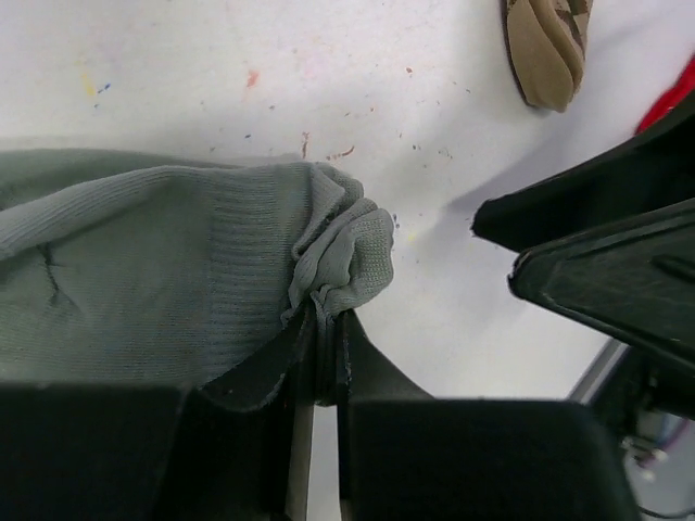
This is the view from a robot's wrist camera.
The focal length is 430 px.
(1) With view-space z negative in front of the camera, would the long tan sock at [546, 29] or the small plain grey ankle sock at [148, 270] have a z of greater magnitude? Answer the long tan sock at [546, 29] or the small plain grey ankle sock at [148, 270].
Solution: the long tan sock
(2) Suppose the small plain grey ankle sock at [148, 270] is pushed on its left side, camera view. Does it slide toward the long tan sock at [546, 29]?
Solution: yes
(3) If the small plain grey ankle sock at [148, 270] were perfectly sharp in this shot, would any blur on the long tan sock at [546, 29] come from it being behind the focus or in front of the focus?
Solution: behind the focus
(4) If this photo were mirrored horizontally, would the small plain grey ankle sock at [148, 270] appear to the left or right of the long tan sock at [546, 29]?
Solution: right
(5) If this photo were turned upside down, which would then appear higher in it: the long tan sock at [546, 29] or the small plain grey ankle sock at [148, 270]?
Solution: the small plain grey ankle sock
